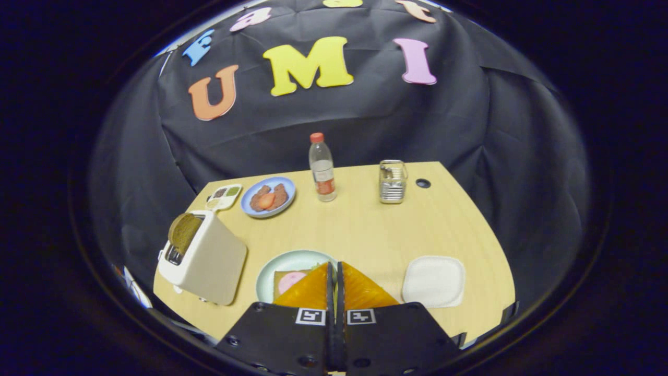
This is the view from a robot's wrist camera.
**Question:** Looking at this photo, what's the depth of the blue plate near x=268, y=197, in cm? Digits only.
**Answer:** 52

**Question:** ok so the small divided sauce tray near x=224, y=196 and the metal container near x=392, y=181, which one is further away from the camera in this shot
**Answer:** small divided sauce tray

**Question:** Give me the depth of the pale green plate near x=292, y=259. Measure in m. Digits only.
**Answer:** 0.34

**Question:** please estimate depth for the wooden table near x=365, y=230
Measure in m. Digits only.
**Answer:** 0.41

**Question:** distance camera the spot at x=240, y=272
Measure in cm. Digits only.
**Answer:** 32

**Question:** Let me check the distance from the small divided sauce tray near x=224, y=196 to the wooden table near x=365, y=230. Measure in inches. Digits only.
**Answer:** 22

